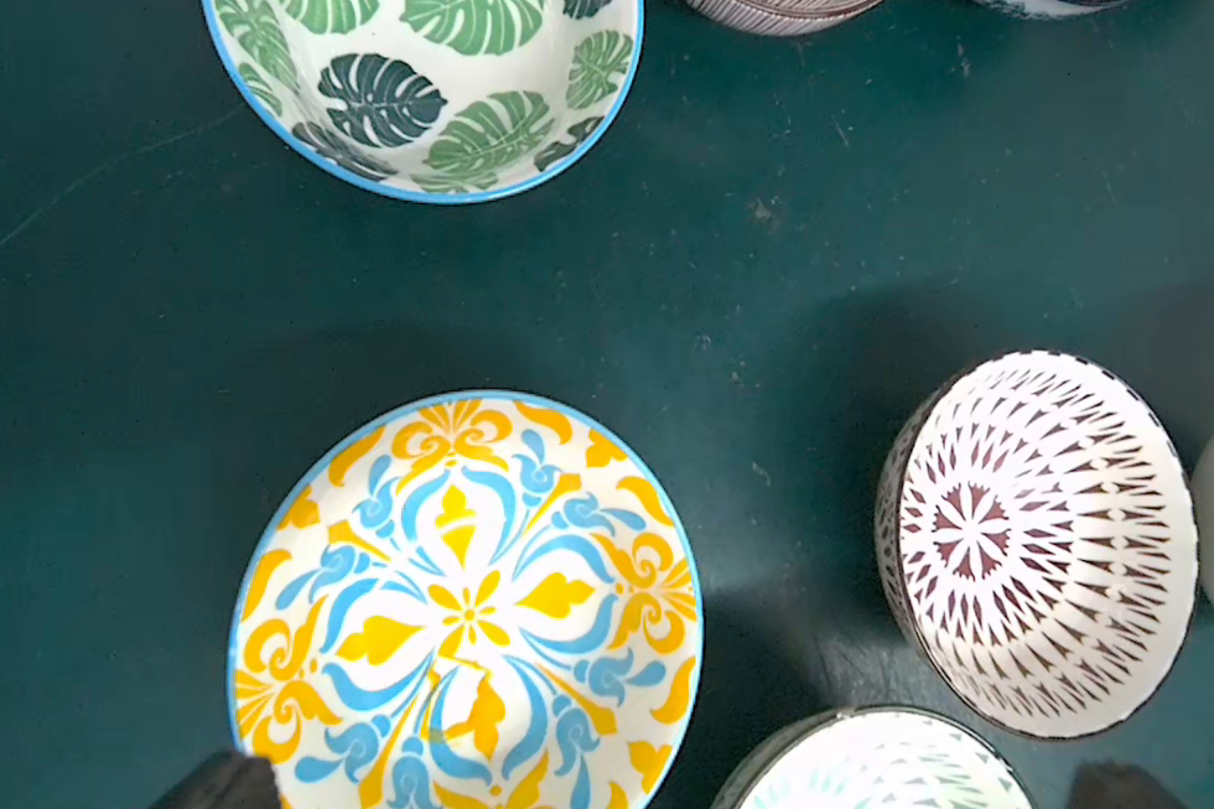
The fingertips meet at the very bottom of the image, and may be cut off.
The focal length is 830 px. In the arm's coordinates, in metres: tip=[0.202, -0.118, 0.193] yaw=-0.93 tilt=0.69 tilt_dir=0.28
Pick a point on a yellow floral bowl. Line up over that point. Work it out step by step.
Yellow floral bowl: pixel (460, 646)
Where the gripper would land: (517, 604)
Gap right in the picture ~ -0.017 m
Gap up in the picture ~ -0.011 m
Picture right, in the arm's axes = (cos(yaw), sin(yaw)) = (cos(-0.93), sin(-0.93)) = (0.598, -0.802)
Picture up, in the arm's axes = (-sin(yaw), cos(yaw)) = (0.802, 0.598)
Move = gap right * picture right + gap up * picture up = -0.017 * (0.598, -0.802) + (-0.011) * (0.802, 0.598) = (-0.019, 0.007) m
Goal = tip + move = (0.202, -0.118) + (-0.019, 0.007) = (0.183, -0.111) m
Length of the move = sqrt((-0.019)**2 + 0.007**2) = 0.02025 m
Lined up to begin with (within 0.02 m)? 0.02025 >= 0.02, so no
